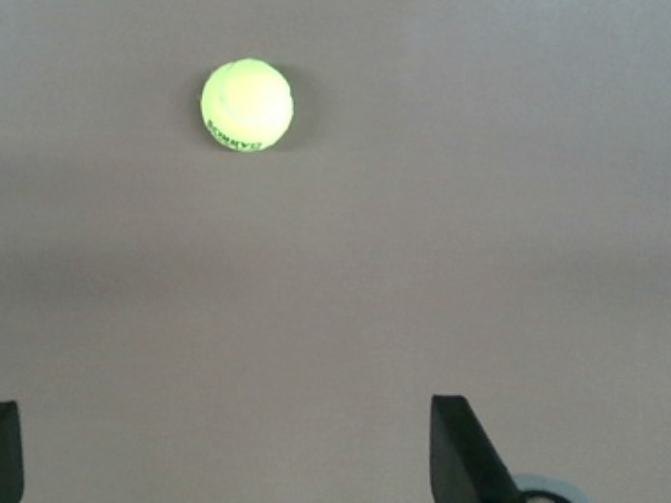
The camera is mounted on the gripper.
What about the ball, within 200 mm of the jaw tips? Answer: No.
